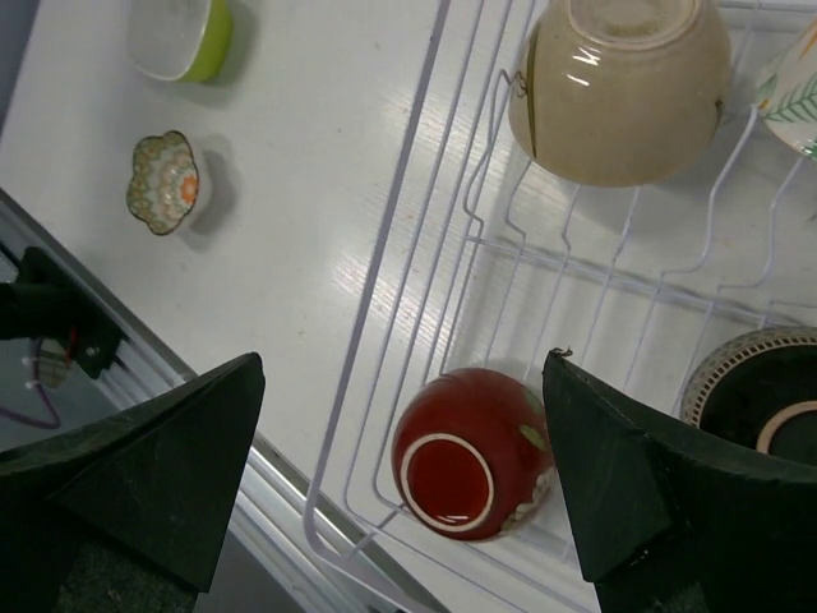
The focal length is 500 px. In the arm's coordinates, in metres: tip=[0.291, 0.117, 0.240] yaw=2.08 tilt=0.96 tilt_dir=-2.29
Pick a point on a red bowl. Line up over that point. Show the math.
Red bowl: pixel (472, 456)
Spot straight below the gripper: (554, 331)
Gap right in the image ≈ -0.029 m
Gap up in the image ≈ -0.069 m
Image right, in the arm's axes = (cos(yaw), sin(yaw)) = (cos(2.08), sin(2.08)) = (-0.487, 0.873)
Image up, in the arm's axes = (-sin(yaw), cos(yaw)) = (-0.873, -0.487)
Move = gap right × image right + gap up × image up = -0.029 × (-0.487, 0.873) + (-0.069) × (-0.873, -0.487) = (0.074, 0.008) m
Target = tip + move = (0.291, 0.117) + (0.074, 0.008) = (0.365, 0.125) m
Distance to move = √(0.074² + 0.008²) = 0.074 m
Lined up to begin with (within 0.02 m)? 0.074 ≥ 0.02, so no
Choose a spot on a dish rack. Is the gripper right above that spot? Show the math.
Dish rack: pixel (506, 262)
Spot straight below the gripper: (554, 331)
Gap right in the image ≈ -0.035 m
Gap up in the image ≈ 0.050 m
Image right, in the arm's axes = (cos(yaw), sin(yaw)) = (cos(2.08), sin(2.08)) = (-0.487, 0.873)
Image up, in the arm's axes = (-sin(yaw), cos(yaw)) = (-0.873, -0.487)
Move = gap right × image right + gap up × image up = -0.035 × (-0.487, 0.873) + 0.050 × (-0.873, -0.487) = (-0.027, -0.055) m
Target = tip + move = (0.291, 0.117) + (-0.027, -0.055) = (0.264, 0.062) m
Distance to move = √((-0.027)² + (-0.055)²) = 0.061 m
Lined up (within 0.02 m)? 0.061 ≥ 0.02, so no
